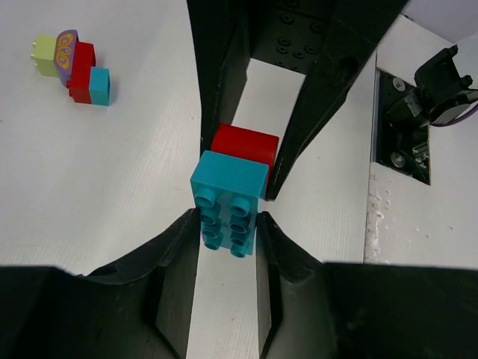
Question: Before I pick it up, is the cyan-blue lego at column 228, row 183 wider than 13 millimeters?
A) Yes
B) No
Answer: A) Yes

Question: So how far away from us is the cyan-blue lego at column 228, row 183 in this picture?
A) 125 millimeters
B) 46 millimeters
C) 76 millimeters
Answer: A) 125 millimeters

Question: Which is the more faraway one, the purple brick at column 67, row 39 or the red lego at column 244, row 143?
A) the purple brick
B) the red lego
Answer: A) the purple brick

